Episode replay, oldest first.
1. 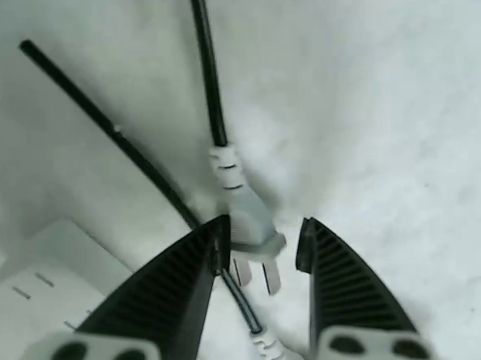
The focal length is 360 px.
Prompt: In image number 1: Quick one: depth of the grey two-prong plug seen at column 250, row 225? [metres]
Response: About 0.12 meters.

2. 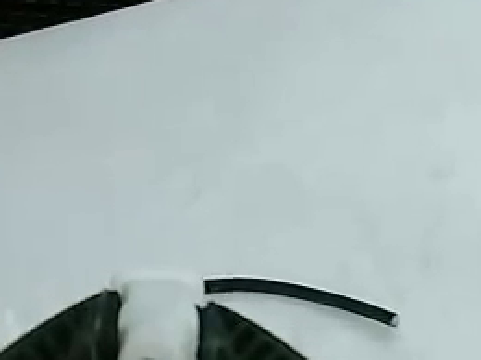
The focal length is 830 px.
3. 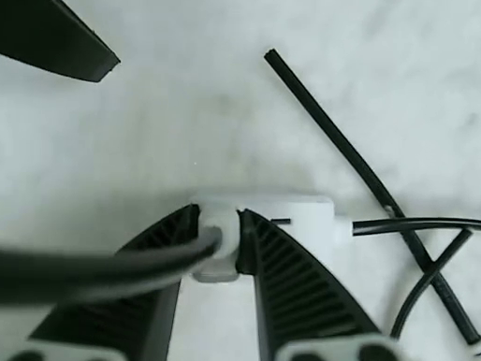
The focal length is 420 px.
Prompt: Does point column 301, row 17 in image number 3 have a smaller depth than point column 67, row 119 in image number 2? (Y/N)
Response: Y.

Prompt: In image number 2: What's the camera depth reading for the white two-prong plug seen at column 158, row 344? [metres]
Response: About 0.12 meters.

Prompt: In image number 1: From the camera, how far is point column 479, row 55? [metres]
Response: About 0.10 meters.

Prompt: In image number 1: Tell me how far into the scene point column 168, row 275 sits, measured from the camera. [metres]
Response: About 0.10 meters.

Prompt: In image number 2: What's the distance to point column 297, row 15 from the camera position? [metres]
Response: About 0.40 meters.

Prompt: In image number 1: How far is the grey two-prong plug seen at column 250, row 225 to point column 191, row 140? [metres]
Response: About 0.03 meters.

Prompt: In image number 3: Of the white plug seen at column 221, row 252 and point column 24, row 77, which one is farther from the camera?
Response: Point column 24, row 77.

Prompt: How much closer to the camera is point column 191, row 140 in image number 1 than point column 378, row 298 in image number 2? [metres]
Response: 0.17 meters.

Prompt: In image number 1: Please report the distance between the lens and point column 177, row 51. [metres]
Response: About 0.10 meters.

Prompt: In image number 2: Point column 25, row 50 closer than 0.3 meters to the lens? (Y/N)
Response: N.

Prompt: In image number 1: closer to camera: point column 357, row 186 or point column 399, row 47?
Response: Point column 399, row 47.

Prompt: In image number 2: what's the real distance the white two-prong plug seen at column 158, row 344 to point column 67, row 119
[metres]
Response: About 0.29 meters.

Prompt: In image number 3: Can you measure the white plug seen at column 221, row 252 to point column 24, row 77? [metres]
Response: About 0.10 meters.

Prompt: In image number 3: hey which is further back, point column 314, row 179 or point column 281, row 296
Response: Point column 314, row 179.

